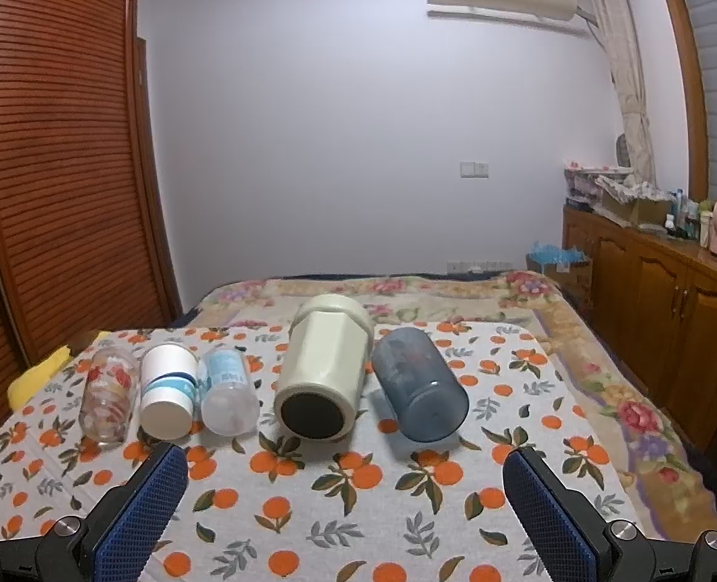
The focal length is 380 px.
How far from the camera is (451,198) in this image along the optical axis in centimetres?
216.6

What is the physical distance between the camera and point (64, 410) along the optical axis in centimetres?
35.0

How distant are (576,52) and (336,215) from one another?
1888 millimetres

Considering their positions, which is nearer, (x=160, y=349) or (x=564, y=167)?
(x=160, y=349)

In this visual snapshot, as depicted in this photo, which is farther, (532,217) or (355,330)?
(532,217)

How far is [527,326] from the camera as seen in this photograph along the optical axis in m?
1.091

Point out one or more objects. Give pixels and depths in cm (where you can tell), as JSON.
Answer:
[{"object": "big cream cup", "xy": [322, 375], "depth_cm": 29.3}, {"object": "floral bed", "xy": [405, 292], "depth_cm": 140.3}, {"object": "dark blue translucent cup", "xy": [419, 382], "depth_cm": 29.6}, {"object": "wooden cabinet", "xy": [688, 312]}, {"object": "table", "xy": [330, 551], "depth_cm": 20.6}, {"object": "light blue plastic cup", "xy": [228, 388], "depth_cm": 30.8}]

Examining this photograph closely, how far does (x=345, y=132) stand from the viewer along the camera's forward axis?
6.786 feet

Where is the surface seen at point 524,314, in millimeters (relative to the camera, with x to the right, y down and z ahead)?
(539, 65, 1155)

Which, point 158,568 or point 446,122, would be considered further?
point 446,122

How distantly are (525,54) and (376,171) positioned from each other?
1.201 m

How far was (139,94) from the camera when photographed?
1.150 meters

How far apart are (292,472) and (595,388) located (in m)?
0.768

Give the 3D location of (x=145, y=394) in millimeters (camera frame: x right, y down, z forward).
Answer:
(-198, 92, 304)

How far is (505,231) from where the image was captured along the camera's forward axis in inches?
86.74

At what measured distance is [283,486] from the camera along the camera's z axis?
263mm

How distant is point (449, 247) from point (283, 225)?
1015 mm

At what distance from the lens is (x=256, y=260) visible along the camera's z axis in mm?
2383
